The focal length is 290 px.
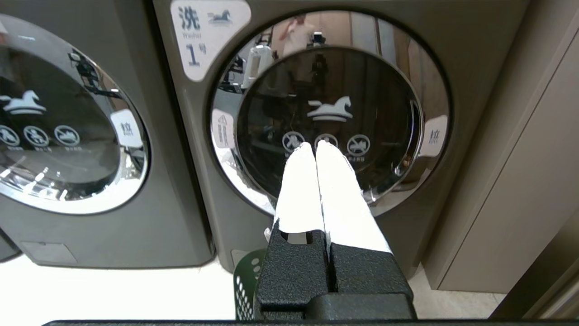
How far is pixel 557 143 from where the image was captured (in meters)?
0.63

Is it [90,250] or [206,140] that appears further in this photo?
[90,250]

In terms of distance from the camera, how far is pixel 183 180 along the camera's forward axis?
0.83 meters

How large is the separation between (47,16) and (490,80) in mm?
873

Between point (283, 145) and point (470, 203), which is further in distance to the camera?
point (470, 203)

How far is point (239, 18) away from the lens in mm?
527

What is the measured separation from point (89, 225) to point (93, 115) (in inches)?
15.71

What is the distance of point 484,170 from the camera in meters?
0.73

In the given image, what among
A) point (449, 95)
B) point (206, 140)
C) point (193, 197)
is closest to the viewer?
point (449, 95)

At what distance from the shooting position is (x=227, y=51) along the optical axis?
0.57 meters

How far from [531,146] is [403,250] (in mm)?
438

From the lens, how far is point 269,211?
0.80 meters

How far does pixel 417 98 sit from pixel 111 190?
822mm

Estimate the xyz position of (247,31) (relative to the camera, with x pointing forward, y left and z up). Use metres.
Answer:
(0.541, 0.081, 0.244)

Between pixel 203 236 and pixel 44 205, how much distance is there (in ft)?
1.51

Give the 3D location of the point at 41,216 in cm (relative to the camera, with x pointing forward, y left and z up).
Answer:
(88.0, 75.3, -15.8)

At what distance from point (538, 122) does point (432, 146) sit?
8.35 inches

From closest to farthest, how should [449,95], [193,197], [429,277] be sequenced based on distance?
1. [449,95]
2. [193,197]
3. [429,277]

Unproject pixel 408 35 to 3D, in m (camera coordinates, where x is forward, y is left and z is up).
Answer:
(0.531, -0.213, 0.232)

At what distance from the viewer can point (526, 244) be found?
0.82m

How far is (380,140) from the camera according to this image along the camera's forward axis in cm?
67.6

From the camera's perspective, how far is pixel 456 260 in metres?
0.91

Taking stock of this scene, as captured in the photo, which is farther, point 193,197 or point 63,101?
point 193,197
